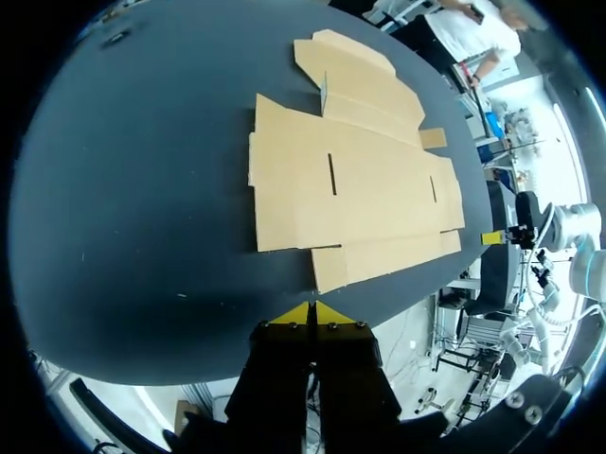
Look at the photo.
Operator: So which is further, pixel (215, 161) or pixel (379, 156)?
Robot: pixel (379, 156)
Operator: So which is further, pixel (172, 372) or the cardboard at (350, 181)?
Robot: cardboard at (350, 181)
Operator: So which is further, pixel (311, 89) or pixel (194, 152)?
Robot: pixel (311, 89)
Operator: So which is further, pixel (277, 205) or pixel (326, 146)?
Robot: pixel (326, 146)
Operator: How far does pixel (311, 89) sit from the cardboard at (350, 181)? I need it in cm. Digits only.
Robot: 12.3
Operator: What is the true 3D distance from pixel (326, 146) to pixel (172, 372)? I need it in cm. Digits only.
Robot: 26.2
